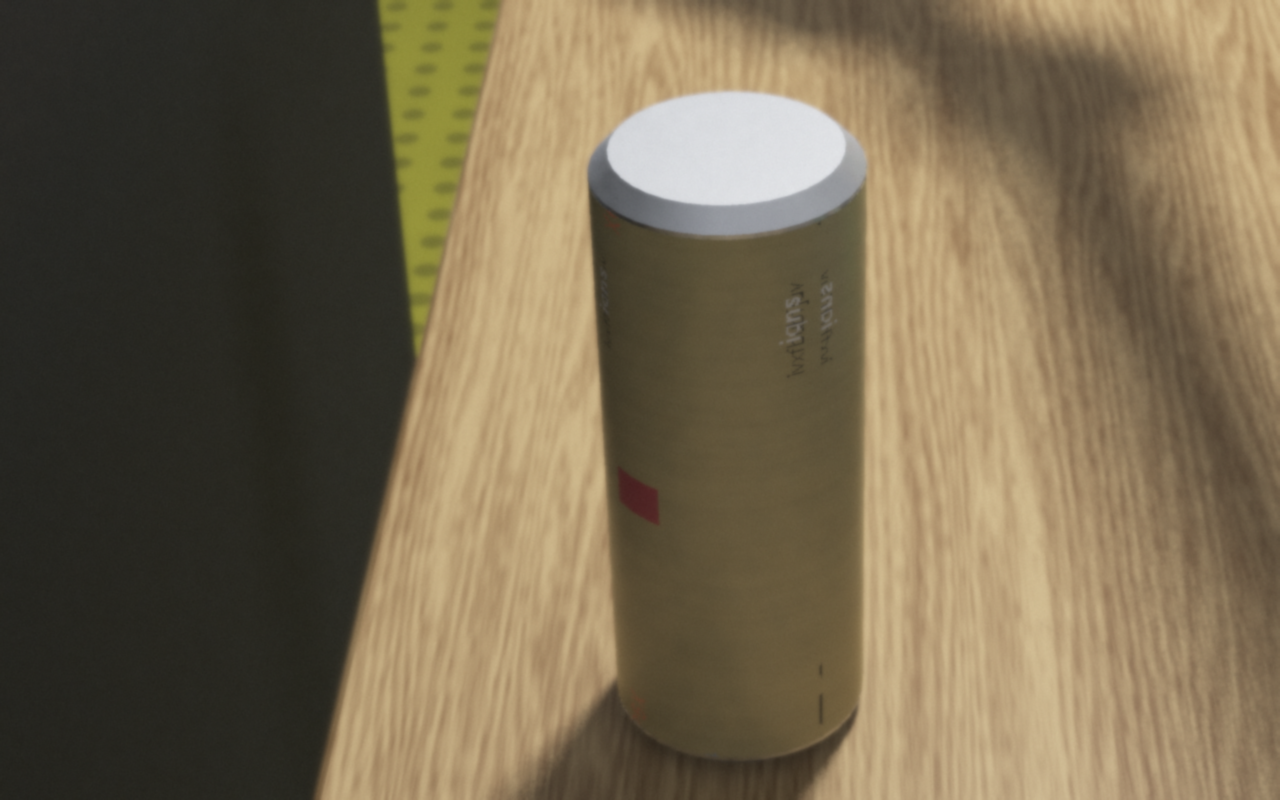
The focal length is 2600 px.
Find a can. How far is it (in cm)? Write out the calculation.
Pixel: (733, 418)
Edges: (727, 92), (727, 761)
Apparent size = 761 - 92 = 669 px
True size ≈ 13.9 cm
Distance = focal length × true size / apparent size = 2600 × 13.9 / 669 = 54.0 cm
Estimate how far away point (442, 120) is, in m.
2.22
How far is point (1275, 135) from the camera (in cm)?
76.5
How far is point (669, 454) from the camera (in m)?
0.50
